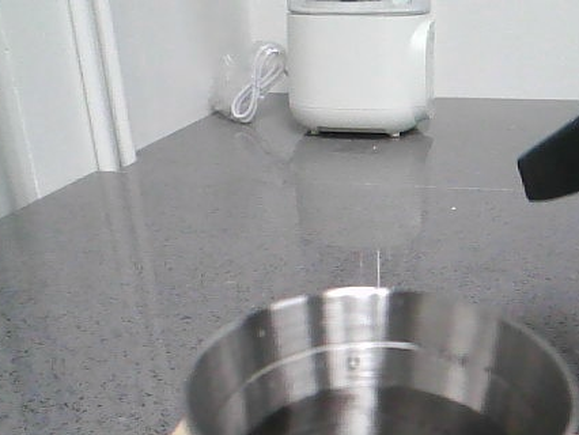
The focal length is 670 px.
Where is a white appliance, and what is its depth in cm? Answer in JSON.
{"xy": [360, 53], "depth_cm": 90.6}
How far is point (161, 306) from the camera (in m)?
0.489
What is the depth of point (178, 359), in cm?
42.1
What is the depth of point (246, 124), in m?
1.053
